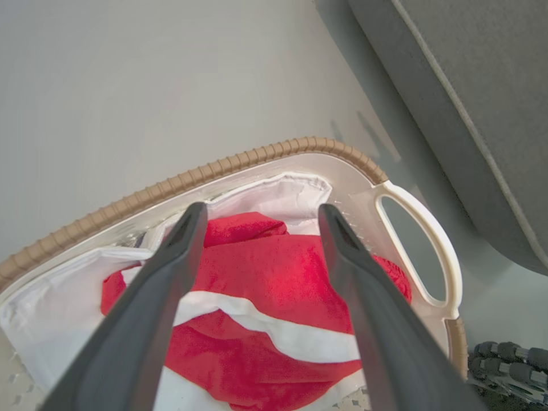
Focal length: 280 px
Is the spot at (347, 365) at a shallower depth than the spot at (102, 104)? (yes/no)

yes

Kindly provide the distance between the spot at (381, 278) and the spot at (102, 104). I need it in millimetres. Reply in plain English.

Going straight from the spot at (381, 278) to the spot at (102, 104) covers 340 millimetres.

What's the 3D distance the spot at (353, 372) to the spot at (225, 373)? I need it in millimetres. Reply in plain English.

The distance separating the spot at (353, 372) and the spot at (225, 373) is roughly 108 millimetres.

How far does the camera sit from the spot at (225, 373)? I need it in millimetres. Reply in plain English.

In camera coordinates, the spot at (225, 373) has a depth of 239 millimetres.

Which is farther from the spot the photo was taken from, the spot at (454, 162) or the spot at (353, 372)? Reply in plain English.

Of the spot at (454, 162) and the spot at (353, 372), the camera is farther from the spot at (454, 162).

